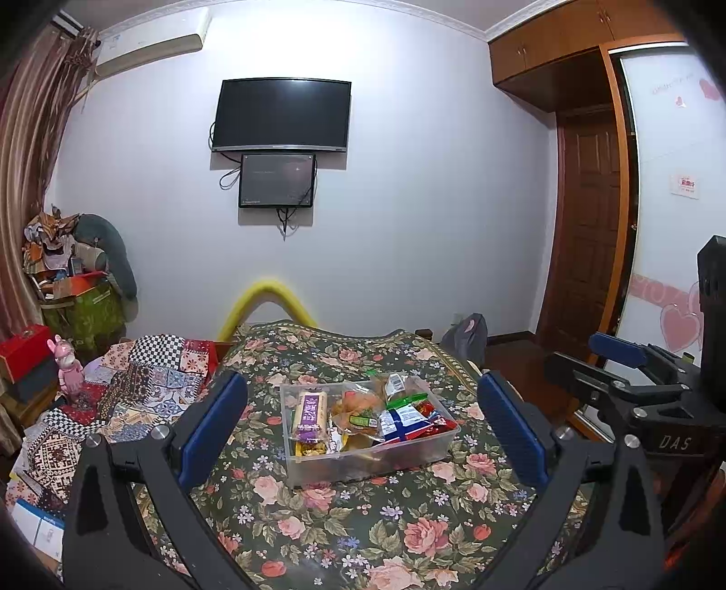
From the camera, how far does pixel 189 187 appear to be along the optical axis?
1.244 meters

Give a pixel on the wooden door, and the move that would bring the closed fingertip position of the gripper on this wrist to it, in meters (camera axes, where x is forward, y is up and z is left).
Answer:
[585, 218], offset (1.386, 0.586, -1.633)

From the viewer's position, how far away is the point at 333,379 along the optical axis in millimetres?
600

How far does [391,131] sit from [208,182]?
1078mm

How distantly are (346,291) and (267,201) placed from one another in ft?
2.275

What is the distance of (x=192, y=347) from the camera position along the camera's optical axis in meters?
0.874

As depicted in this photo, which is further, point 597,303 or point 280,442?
point 597,303

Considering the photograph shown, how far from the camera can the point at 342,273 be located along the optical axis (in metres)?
1.621

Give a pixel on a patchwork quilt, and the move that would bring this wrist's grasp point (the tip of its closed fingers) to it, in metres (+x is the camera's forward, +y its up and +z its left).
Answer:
(135,390), offset (0.550, -0.302, 0.789)

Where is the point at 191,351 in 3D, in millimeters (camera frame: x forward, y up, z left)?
(865, -216, 631)

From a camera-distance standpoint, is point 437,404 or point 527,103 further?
point 527,103

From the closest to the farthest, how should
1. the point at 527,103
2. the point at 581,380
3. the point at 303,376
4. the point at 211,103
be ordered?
the point at 581,380, the point at 303,376, the point at 211,103, the point at 527,103

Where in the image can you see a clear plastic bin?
(408,459)

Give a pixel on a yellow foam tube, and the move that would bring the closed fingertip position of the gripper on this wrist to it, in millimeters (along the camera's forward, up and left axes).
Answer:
[267, 288], offset (1373, 61, 537)

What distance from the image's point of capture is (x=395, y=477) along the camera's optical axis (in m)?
0.347

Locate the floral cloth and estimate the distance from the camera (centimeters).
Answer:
(344,521), 26.4 centimeters

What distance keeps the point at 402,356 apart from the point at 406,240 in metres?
1.036

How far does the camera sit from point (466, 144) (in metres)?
1.565

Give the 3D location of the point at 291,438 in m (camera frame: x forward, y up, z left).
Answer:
(0.326, -0.192, 0.096)

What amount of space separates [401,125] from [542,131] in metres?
1.331

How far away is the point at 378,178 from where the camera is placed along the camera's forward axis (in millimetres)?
1505

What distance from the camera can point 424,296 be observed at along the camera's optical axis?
1810 millimetres
